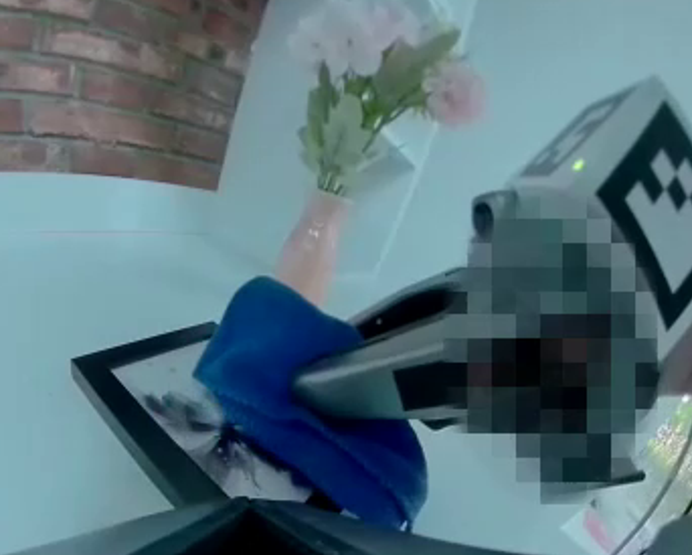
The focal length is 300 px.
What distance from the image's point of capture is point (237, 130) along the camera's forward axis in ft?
1.597

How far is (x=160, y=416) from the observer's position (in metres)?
0.113

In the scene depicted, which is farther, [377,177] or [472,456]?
[377,177]

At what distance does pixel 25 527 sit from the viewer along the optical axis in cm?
4.2

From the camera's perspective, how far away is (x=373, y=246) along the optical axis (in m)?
0.671

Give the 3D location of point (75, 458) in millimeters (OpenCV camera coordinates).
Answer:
(-110, 73, 78)

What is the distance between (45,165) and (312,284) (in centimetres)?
42.7

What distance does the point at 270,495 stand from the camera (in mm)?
106

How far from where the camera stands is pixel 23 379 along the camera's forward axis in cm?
9.4

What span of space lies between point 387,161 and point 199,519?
639 millimetres

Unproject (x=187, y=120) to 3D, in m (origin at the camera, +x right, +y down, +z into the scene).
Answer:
(-0.261, -0.299, 0.493)

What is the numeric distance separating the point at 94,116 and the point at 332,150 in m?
0.396

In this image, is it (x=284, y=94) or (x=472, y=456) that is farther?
(x=284, y=94)

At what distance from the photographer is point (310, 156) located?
0.264 metres

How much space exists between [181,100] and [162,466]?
0.583 metres

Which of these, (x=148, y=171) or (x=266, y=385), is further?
(x=148, y=171)

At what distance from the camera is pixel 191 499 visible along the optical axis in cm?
8.6

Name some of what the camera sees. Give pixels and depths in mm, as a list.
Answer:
- cloth (268, 355): 134 mm
